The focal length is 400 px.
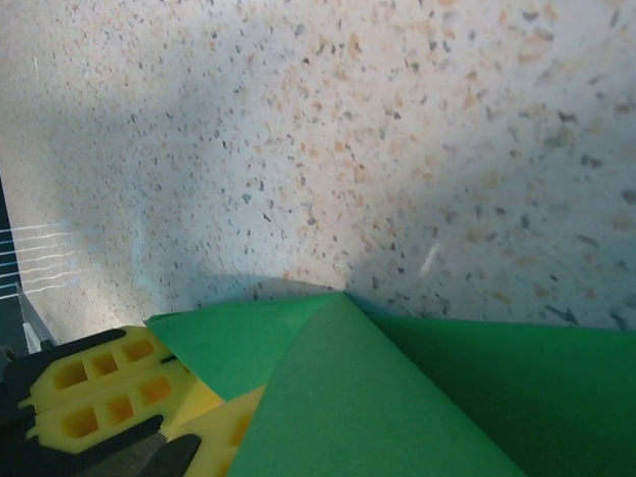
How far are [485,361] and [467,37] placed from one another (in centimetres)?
6.2

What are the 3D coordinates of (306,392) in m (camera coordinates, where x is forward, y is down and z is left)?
(0.075, 0.029, 0.002)

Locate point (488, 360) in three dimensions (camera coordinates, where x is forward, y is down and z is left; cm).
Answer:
(7.8, 2.4, -3.3)

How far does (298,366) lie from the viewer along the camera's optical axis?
0.08 meters

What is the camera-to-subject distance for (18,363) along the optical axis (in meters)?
0.14

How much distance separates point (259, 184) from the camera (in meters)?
0.13

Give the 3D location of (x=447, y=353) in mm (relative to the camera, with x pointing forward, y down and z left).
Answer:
(85, 25, -27)

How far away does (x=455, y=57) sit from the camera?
0.250 feet

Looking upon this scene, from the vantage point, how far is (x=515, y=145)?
71 mm

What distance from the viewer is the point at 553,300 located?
0.07 meters

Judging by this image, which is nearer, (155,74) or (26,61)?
(155,74)

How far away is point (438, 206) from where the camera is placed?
8.4cm

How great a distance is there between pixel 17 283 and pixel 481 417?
30.94 inches

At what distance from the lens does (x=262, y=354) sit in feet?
0.40

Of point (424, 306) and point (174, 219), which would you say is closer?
point (424, 306)

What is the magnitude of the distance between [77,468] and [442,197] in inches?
4.95

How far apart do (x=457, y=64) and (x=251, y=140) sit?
70mm

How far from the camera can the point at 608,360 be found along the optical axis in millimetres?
64

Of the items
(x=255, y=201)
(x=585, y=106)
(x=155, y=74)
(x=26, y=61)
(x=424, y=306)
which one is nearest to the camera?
(x=585, y=106)

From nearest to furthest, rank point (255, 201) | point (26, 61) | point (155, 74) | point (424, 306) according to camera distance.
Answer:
1. point (424, 306)
2. point (255, 201)
3. point (155, 74)
4. point (26, 61)

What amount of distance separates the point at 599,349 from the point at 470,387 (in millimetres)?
25

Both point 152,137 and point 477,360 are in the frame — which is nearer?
point 477,360

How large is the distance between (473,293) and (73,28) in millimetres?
267
